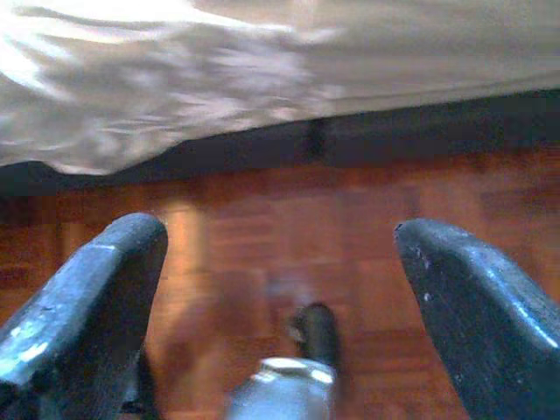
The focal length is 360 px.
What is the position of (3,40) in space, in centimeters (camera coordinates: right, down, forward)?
(-25.5, -15.3, 32.4)

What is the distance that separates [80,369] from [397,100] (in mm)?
446

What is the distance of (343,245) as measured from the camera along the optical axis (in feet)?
2.243

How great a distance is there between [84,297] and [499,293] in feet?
0.234

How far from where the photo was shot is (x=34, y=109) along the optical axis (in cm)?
37.7

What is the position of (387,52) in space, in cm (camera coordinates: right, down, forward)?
(10.7, -15.6, 35.6)

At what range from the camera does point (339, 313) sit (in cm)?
66.6

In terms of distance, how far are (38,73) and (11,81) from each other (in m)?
0.030

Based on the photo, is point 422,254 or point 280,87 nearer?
point 422,254

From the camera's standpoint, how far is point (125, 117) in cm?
40.3

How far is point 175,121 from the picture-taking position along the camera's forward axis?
1.405ft

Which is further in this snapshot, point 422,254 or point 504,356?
point 422,254

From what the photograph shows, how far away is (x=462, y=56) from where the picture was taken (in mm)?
370

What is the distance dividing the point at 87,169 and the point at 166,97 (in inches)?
7.72

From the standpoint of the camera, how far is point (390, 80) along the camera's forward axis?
0.399 m

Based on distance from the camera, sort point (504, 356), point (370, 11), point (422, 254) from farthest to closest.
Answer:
point (370, 11) > point (422, 254) > point (504, 356)

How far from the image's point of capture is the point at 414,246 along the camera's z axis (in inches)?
3.52

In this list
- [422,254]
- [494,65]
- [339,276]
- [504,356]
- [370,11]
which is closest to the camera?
[504,356]

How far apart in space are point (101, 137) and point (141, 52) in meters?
0.149

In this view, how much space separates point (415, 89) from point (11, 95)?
438mm

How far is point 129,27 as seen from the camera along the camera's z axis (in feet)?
1.038

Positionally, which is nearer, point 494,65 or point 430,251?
point 430,251

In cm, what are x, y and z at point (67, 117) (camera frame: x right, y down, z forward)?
(-24.0, -10.0, 39.3)
